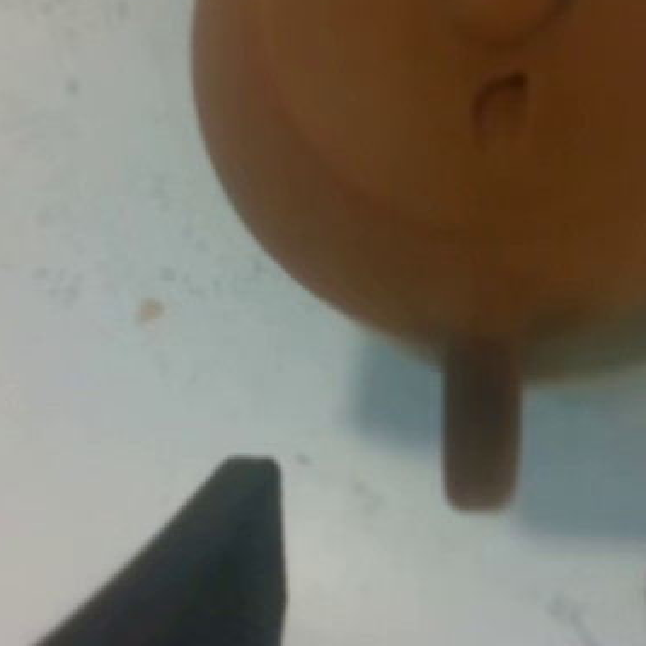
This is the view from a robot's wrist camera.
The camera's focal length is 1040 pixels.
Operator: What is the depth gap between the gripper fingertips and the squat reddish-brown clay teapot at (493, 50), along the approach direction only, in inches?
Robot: 1.0 inches
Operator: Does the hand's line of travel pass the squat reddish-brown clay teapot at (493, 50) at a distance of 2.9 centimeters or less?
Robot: no
